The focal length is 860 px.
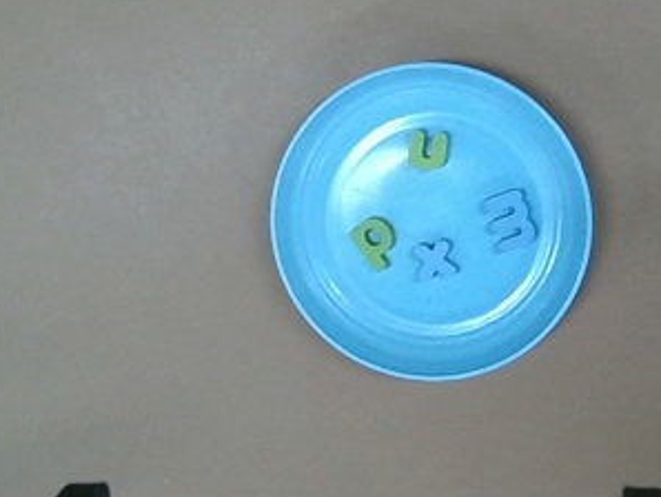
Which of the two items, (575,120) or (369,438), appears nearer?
(575,120)

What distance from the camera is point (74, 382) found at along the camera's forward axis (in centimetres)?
63.1

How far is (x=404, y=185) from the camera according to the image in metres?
0.548

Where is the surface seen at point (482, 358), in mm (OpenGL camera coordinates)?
(98, -70, -547)

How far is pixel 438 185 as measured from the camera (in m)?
0.544

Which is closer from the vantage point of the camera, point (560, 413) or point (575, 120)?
point (575, 120)

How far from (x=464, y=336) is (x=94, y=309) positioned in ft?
0.844

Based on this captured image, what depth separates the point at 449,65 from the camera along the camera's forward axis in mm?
506

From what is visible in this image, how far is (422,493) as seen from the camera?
23.41 inches

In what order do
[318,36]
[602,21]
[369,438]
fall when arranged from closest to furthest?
[602,21], [318,36], [369,438]

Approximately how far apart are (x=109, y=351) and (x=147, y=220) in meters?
0.099

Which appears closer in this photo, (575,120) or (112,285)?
(575,120)

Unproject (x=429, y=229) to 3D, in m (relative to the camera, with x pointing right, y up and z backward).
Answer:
(0.064, 0.012, -0.551)

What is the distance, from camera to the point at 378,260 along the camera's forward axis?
1.828 ft

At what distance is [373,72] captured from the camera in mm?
514

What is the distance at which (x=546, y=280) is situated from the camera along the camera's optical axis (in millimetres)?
535

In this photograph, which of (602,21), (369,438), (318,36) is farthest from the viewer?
(369,438)

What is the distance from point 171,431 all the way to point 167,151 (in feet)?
0.645

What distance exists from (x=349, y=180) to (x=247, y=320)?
121mm

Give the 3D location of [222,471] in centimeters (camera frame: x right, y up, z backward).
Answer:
(-7.4, -15.6, -62.2)

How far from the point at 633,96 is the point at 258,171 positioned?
24.5cm

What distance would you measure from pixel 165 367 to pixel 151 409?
0.033m

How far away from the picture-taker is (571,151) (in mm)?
502
